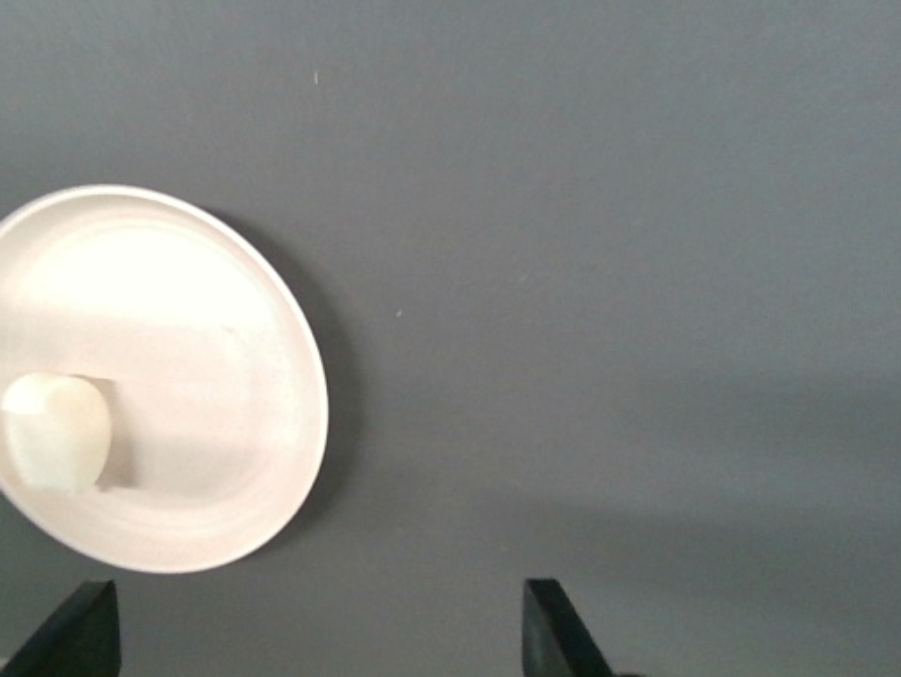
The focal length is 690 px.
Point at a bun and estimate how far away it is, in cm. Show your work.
Position in the image: (57, 431)
Edge pixels: (56, 374), (56, 492)
Span in pixels = 492 - 374 = 118 px
Real span ≈ 6.1 cm
Depth = focal length * real span / span in pixels = 690 * 6.1 / 118 = 35.7 cm
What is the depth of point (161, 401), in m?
0.363
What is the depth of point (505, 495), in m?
0.350
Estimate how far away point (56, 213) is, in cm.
33.3
